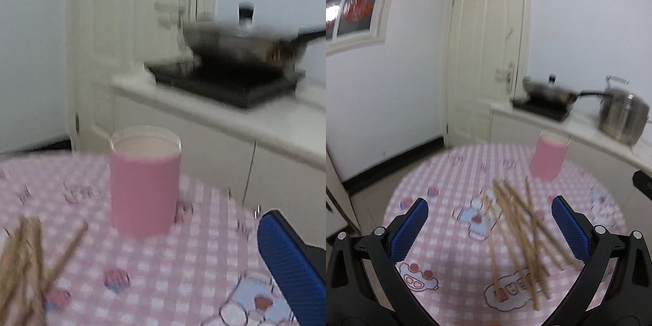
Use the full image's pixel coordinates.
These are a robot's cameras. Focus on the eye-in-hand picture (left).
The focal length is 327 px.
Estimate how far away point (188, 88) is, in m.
0.671
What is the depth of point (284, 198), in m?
0.485
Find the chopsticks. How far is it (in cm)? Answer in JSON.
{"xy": [11, 311], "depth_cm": 25.9}
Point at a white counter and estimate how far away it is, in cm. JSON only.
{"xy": [311, 121], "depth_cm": 54.5}
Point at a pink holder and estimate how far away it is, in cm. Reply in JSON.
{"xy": [145, 187], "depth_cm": 33.9}
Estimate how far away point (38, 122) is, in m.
1.880
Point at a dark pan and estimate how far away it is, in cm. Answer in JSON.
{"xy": [238, 42], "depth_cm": 62.3}
